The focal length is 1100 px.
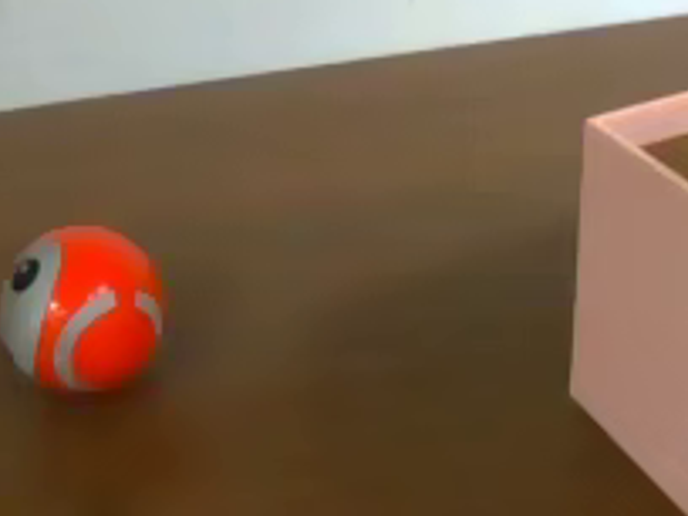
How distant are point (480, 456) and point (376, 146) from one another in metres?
0.224

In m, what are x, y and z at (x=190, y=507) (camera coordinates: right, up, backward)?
(-0.049, -0.079, -0.346)

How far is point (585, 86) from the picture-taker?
58.2 cm

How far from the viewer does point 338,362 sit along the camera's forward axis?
40.2cm

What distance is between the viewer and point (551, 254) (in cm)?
44.8

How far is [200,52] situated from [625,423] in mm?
361

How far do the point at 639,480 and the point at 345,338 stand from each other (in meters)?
0.122

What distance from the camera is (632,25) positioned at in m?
0.642

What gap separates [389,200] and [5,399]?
0.631 ft

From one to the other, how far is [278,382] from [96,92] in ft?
0.951

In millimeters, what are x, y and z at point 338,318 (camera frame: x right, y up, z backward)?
(-2, -23, -424)

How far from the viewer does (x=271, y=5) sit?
0.610m

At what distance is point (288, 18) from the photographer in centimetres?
61.5

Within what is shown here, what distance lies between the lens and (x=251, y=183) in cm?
52.3

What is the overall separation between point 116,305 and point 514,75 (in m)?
0.307

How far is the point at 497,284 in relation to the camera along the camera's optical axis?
17.16 inches

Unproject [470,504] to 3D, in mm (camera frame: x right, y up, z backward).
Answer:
(39, -76, -339)

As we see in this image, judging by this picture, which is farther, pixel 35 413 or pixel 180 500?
pixel 35 413

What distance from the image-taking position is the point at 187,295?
44.6 cm
